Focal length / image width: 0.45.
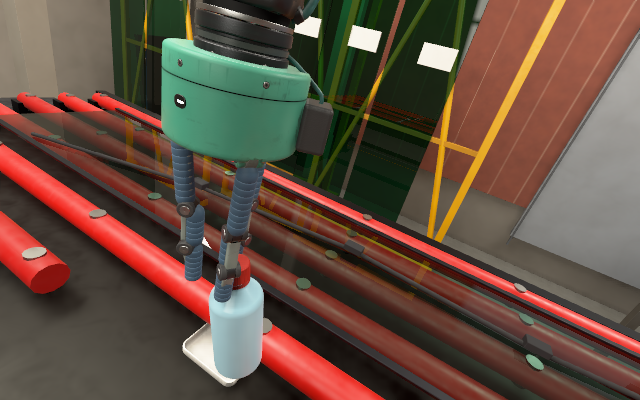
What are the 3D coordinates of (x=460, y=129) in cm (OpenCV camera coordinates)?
(134.8, -67.6, 286.9)

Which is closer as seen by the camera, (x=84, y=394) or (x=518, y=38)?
(x=84, y=394)

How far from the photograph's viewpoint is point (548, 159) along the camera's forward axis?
2623 mm

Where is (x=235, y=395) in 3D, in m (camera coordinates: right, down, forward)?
(-0.153, 0.353, 0.540)

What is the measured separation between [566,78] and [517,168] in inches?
31.00

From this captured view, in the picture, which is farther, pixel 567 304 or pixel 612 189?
pixel 612 189

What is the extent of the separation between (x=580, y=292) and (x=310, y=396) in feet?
11.305

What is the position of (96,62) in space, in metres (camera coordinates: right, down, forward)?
(-3.105, -1.910, 4.156)

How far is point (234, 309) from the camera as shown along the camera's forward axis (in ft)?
0.956

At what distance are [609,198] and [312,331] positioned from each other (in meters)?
3.033

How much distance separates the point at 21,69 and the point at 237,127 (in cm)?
349.9

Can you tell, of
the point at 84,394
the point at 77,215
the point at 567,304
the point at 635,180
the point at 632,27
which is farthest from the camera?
the point at 635,180

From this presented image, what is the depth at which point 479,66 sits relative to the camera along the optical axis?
2.656 m

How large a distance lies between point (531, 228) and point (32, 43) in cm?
459.5

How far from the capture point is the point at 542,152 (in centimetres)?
262.8

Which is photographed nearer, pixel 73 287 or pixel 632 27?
pixel 73 287

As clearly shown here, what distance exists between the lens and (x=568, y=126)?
249.5 cm

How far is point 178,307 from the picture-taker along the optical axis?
67.2 centimetres

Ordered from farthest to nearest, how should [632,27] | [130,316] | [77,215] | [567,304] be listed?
[632,27]
[567,304]
[77,215]
[130,316]

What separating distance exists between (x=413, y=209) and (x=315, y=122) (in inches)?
130.36

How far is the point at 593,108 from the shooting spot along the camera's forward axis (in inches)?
93.24

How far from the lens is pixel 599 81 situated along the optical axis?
2331mm

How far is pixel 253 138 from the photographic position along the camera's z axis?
0.191m
